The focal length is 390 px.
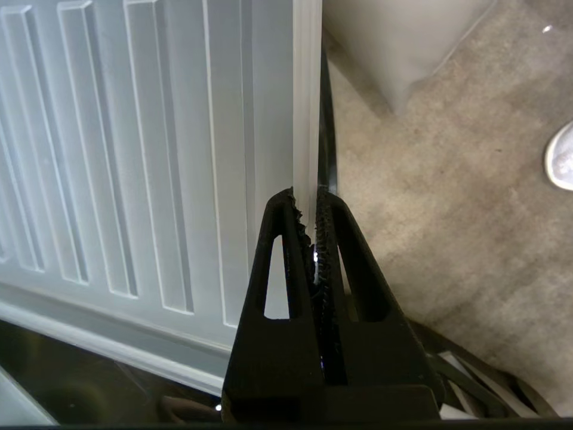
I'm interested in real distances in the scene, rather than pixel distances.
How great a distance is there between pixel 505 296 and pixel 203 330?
0.63 meters

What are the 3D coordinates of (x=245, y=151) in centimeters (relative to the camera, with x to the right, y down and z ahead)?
(-1.8, -2.7, 16.3)

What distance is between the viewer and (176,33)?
15.2cm

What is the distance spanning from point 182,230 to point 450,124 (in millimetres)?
522

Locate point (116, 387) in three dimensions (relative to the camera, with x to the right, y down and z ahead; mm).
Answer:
(-157, 159, 345)

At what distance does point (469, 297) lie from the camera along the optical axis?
0.68 meters

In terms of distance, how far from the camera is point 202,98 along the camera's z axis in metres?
0.16

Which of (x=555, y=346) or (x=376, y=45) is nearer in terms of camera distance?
(x=376, y=45)

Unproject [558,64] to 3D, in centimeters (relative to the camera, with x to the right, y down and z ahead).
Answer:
(37.8, -20.9, 54.8)

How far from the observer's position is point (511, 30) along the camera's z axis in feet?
1.77

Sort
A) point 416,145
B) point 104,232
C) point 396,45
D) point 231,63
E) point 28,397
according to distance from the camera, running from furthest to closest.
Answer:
point 416,145
point 396,45
point 28,397
point 104,232
point 231,63

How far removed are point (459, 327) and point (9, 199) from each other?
705 millimetres

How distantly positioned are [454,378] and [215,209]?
449 millimetres

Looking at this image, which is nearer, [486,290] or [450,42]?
[450,42]

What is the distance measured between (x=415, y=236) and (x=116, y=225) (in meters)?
0.55

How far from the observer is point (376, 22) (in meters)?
0.47

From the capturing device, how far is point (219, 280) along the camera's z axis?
188mm

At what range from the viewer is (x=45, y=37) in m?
0.16

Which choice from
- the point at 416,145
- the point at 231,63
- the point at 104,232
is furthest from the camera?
the point at 416,145

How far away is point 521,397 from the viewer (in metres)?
0.62

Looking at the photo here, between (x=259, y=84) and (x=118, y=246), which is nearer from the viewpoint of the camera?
(x=259, y=84)

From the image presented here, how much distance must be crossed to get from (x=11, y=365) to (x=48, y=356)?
0.03 metres

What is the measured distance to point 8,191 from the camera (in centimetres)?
19.5
